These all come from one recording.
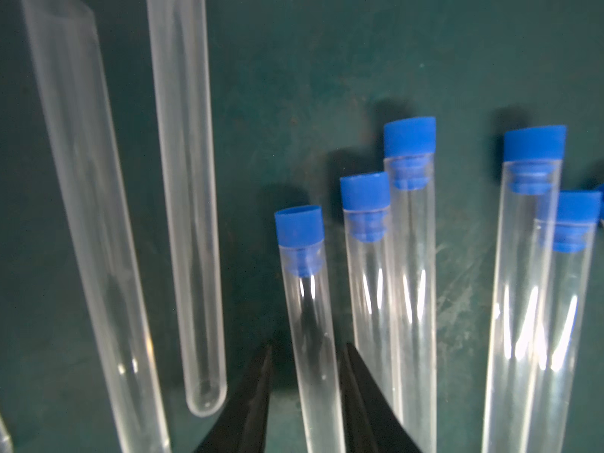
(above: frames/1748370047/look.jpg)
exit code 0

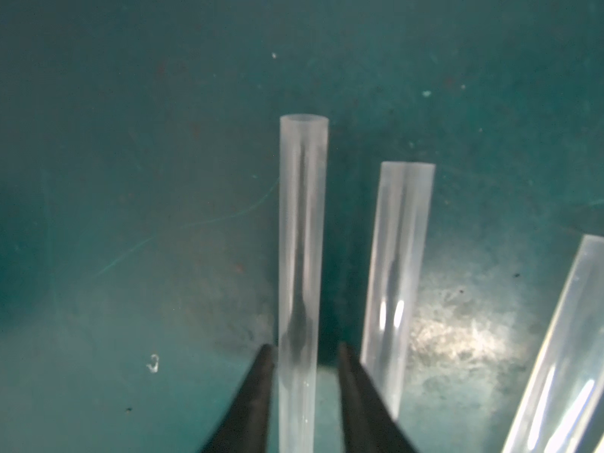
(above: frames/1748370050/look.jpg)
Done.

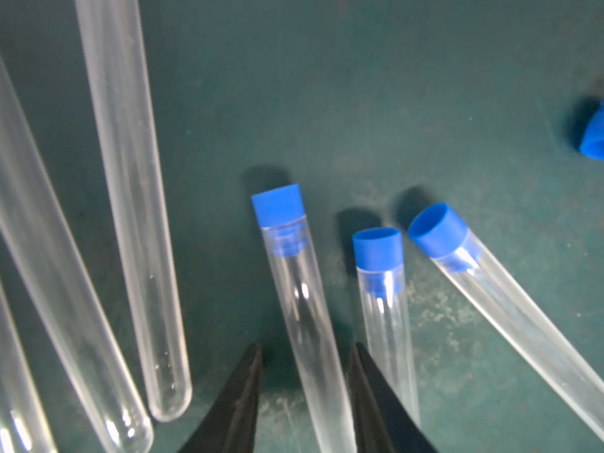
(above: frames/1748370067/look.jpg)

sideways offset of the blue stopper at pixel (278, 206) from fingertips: Left: 0.9 cm.
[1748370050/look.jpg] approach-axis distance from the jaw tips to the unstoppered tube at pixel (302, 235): 1.2 cm.
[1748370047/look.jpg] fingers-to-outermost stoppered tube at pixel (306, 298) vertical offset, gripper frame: Up: 2.8 cm.
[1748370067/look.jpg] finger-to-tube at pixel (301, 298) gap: 2.7 cm.
